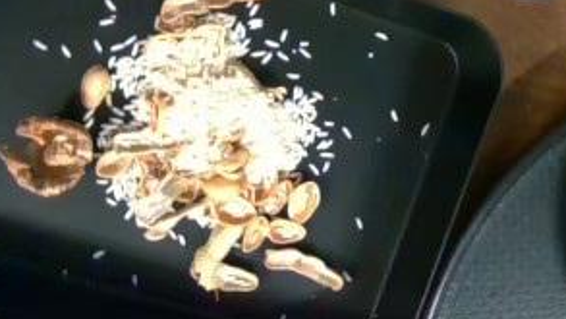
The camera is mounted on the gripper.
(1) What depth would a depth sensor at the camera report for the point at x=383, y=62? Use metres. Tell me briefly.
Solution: Estimated at 0.301 m.
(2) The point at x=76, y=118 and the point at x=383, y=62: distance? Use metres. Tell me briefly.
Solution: It's about 0.147 m.
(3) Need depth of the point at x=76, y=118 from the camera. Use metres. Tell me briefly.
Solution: I'd say 0.311 m.
